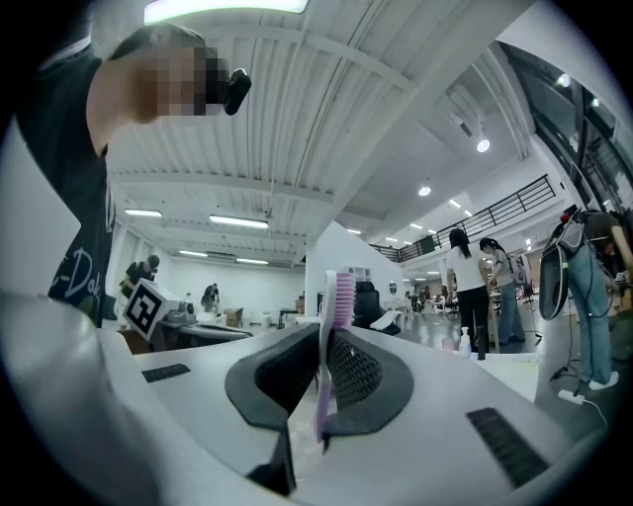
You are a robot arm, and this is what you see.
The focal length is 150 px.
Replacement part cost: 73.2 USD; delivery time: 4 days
(1) Out of the surface at 205,216 and the surface at 455,243, which is closer in?
Solution: surface at 455,243
(2) In this image, is the surface at 302,265 over 4.2 m away from the camera? Return a boolean.
Solution: True
(3) i need the depth for the surface at 398,302
[meters]
Solution: 5.0
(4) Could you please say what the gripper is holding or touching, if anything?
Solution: A purple and pink toothbrush
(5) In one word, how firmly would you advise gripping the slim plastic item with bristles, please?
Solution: Gently
(6) Depth comparison between the surface at 244,227 and the toothbrush near 323,345: which is farther?
Solution: surface at 244,227
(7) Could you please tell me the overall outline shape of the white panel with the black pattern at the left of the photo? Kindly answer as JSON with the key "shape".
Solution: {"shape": "square"}
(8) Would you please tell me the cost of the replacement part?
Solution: 73.2 USD
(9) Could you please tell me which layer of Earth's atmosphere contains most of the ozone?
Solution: The stratosphere
